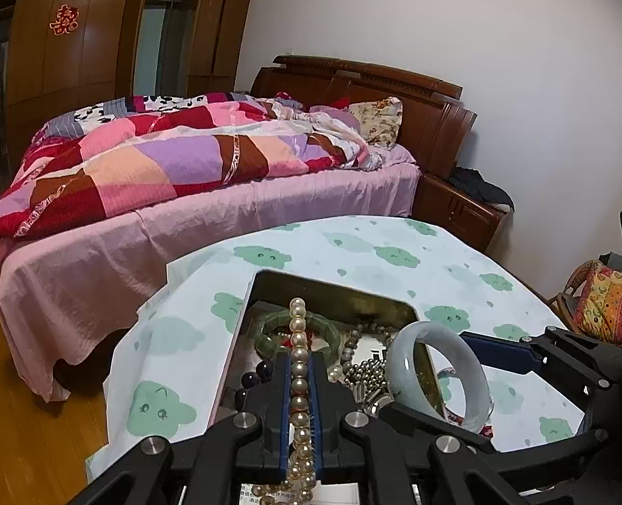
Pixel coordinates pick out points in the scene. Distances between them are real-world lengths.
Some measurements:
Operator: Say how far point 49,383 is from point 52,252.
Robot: 376 mm
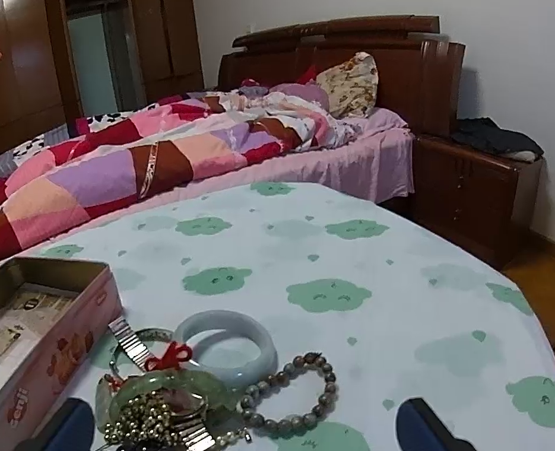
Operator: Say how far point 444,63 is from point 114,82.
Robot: 3437 mm
